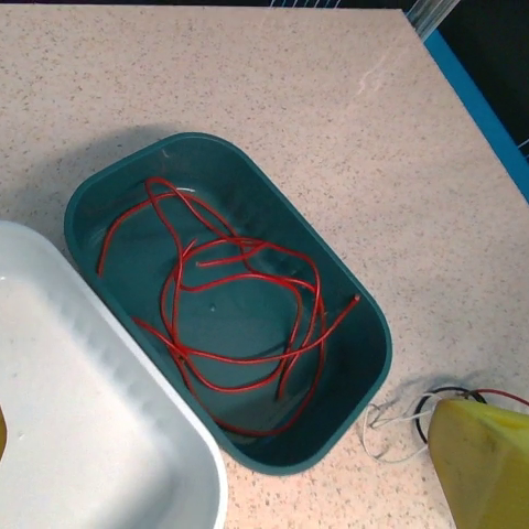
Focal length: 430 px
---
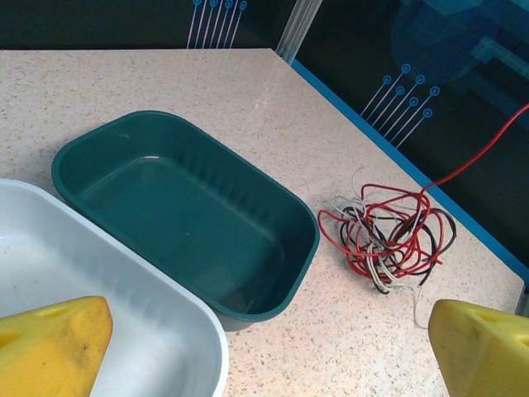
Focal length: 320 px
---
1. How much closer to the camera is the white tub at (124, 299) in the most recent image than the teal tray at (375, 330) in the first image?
5.5 cm
